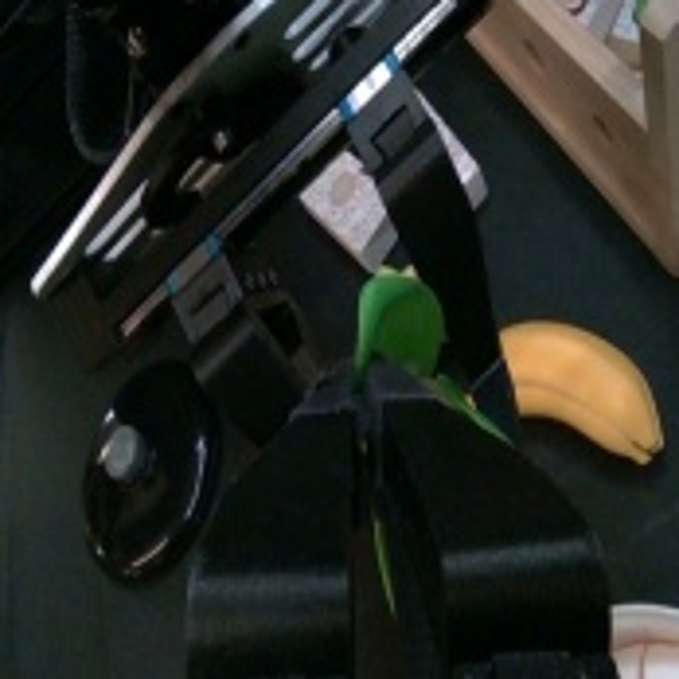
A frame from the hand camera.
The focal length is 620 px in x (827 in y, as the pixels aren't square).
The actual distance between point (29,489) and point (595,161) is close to 47cm.
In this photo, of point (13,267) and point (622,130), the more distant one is point (13,267).
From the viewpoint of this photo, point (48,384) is 54cm away.
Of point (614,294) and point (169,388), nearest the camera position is point (614,294).
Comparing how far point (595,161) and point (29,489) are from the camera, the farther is point (29,489).
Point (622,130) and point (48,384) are 48cm apart.
